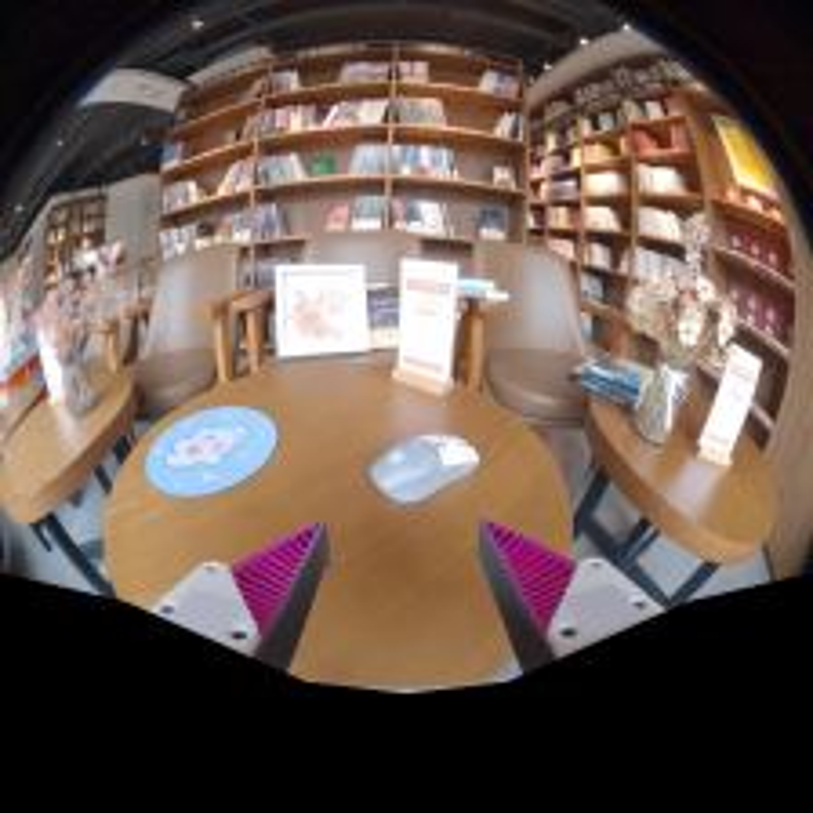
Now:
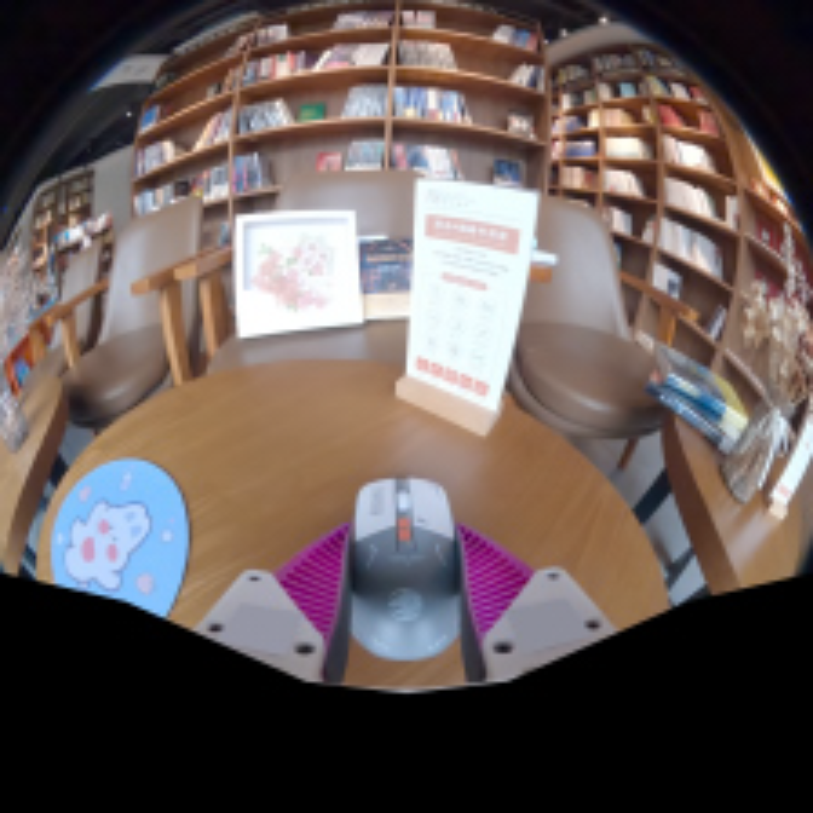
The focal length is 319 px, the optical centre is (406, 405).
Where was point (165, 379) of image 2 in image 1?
[214, 385]
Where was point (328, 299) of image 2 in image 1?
[344, 332]
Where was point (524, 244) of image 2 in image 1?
[452, 290]
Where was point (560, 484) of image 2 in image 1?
[484, 416]
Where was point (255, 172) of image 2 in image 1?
[273, 221]
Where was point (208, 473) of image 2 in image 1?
[286, 410]
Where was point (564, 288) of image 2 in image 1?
[529, 320]
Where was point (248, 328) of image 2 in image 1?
[286, 350]
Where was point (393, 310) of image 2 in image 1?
[391, 340]
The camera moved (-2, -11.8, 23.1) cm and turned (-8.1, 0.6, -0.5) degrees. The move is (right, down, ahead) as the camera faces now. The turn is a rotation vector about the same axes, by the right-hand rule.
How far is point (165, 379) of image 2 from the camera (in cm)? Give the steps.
In image 1: (214, 385)
Lens distortion: too large to triangulate
Depth ~ 61.4 cm
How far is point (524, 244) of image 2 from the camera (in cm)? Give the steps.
In image 1: (452, 290)
Lens distortion: too large to triangulate
Depth ~ 20.1 cm
